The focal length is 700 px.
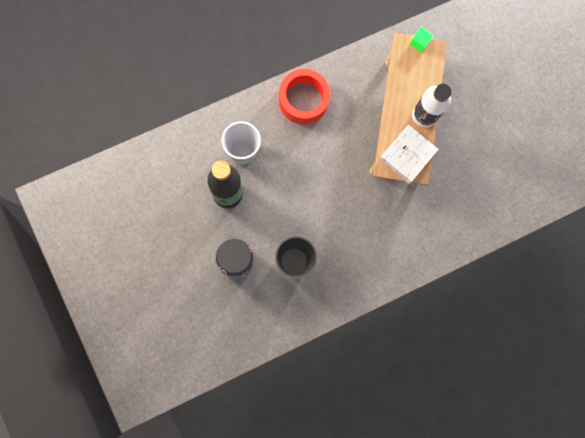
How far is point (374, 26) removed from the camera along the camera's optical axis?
8.076ft

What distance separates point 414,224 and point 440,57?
338 millimetres

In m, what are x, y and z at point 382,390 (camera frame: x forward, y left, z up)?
(2.281, -0.294, -0.559)

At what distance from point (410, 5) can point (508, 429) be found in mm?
1490

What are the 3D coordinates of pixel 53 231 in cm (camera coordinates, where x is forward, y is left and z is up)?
(139.1, 46.7, -2.4)

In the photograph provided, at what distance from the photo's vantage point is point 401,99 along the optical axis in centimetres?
137.1

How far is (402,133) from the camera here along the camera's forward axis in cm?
133.3

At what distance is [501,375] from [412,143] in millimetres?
1265

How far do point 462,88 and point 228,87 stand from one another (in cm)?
111.6

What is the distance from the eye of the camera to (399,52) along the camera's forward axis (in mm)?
1385

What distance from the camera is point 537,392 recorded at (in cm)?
230.0

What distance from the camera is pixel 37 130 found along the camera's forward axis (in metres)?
2.359

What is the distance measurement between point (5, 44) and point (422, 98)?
5.524ft

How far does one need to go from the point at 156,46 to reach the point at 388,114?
1.296m

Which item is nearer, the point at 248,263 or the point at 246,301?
the point at 248,263

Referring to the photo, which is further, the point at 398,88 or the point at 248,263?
the point at 398,88

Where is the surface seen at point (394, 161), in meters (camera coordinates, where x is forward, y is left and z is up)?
(1.325, -0.193, 0.108)

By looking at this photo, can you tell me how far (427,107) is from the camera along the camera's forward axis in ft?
4.158

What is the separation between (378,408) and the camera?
2272 mm

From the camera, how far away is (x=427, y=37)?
1.360 meters
